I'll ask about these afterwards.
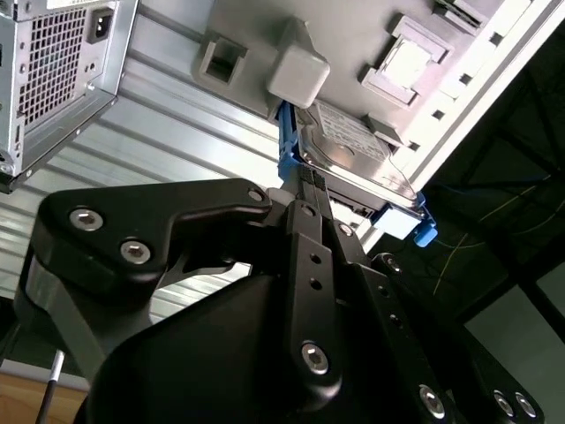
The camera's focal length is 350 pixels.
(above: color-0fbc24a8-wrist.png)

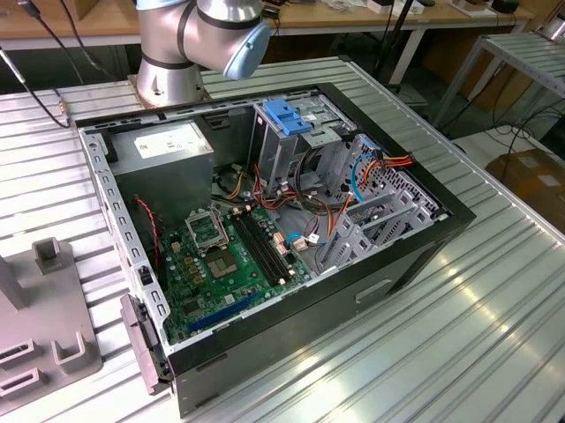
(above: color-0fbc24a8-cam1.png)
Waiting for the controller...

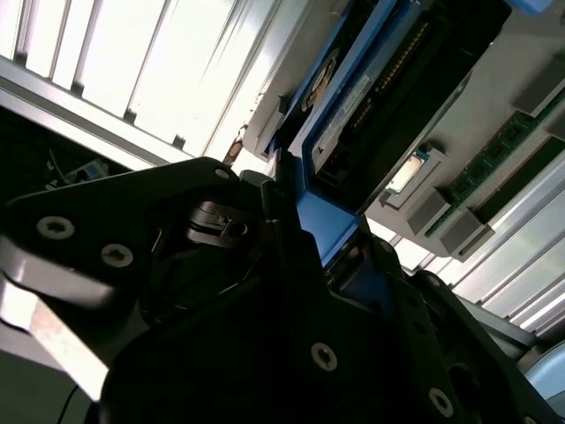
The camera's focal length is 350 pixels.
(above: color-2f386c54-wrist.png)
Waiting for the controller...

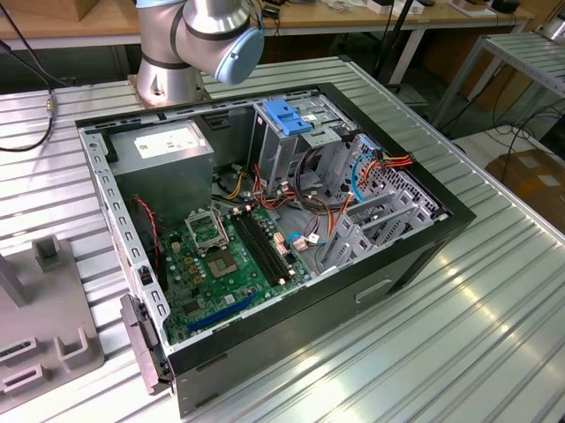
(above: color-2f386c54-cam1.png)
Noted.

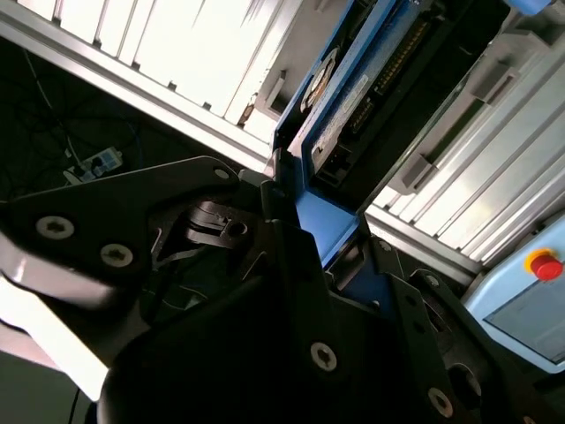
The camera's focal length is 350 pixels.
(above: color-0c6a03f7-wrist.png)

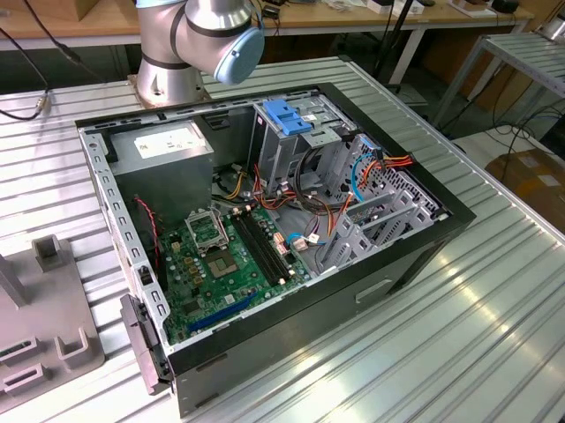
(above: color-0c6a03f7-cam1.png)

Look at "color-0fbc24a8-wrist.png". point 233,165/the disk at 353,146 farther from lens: point 233,165
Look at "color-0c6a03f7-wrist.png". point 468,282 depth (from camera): 47.9 centimeters
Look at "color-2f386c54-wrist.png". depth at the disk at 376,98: 11.9 centimeters
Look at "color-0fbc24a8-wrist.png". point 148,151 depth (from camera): 37.8 centimeters
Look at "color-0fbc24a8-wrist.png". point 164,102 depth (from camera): 34.7 centimeters
